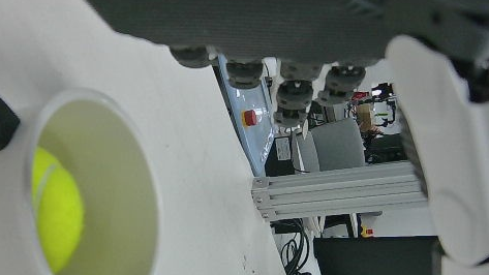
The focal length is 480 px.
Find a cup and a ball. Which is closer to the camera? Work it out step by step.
Cup: at (116, 228), depth ≈ 24.6 cm
Ball: at (56, 210), depth ≈ 22.3 cm
Depths: 22.3 < 24.6
Closer to the camera: ball
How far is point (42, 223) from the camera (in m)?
0.214
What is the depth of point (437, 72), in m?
0.074
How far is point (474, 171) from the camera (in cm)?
7.8
